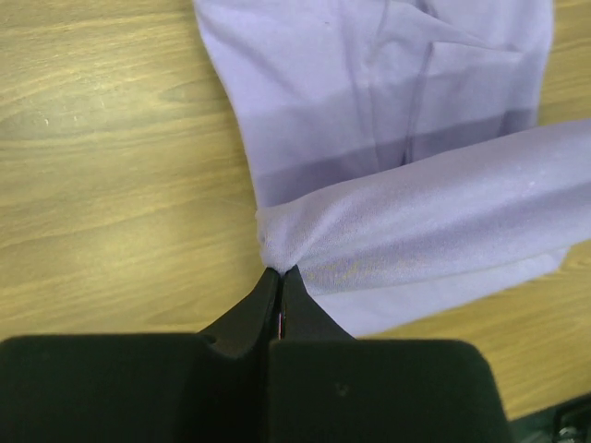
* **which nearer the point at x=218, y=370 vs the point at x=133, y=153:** The point at x=218, y=370
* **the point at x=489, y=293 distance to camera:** 33.0 cm
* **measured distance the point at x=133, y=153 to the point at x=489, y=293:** 31.7 cm
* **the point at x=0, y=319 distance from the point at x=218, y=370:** 27.4 cm
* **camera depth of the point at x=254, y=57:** 21.0 cm
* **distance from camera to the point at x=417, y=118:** 25.3 cm
